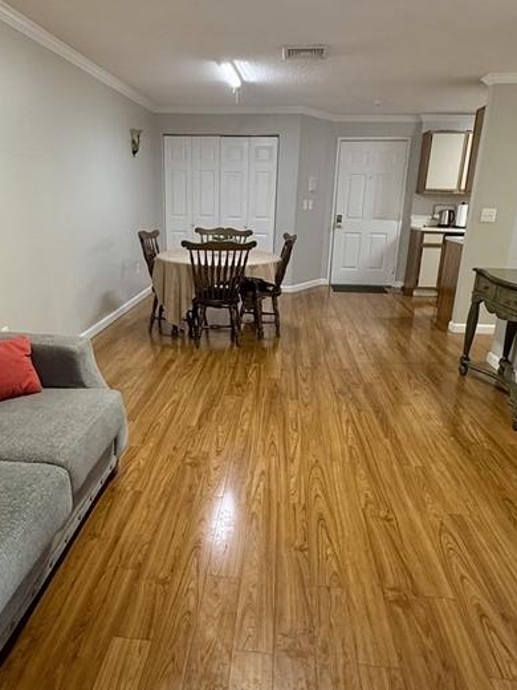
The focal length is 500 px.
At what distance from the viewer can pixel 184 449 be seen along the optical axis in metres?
2.66

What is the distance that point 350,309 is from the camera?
6063mm

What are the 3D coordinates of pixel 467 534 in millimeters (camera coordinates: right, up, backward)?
(862, -788, -2105)

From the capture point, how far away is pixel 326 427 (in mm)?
3008

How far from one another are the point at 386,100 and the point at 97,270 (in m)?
3.77

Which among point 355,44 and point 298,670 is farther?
point 355,44

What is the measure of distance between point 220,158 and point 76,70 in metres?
2.71

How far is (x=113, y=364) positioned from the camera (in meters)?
3.94

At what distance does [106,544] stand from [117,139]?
4403mm

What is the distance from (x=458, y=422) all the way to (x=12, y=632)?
2659 millimetres

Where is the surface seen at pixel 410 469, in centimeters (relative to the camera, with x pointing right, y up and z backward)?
(77, -64, -260)

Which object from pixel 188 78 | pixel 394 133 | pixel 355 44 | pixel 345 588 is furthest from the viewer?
pixel 394 133

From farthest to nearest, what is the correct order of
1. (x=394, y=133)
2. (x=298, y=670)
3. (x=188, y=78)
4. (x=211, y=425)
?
1. (x=394, y=133)
2. (x=188, y=78)
3. (x=211, y=425)
4. (x=298, y=670)

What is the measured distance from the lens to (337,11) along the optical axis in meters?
3.03

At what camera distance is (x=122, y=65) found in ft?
14.2

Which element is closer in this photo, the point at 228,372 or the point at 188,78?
the point at 228,372

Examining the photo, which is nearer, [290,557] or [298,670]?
[298,670]

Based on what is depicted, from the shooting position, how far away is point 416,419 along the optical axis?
10.4 feet

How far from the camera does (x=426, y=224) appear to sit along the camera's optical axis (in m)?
6.99

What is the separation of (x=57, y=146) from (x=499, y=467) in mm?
3709

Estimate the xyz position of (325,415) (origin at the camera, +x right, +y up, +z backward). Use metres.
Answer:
(0.42, -0.45, -3.17)

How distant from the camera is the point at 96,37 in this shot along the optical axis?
11.6 ft

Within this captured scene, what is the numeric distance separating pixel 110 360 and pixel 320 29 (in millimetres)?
2812
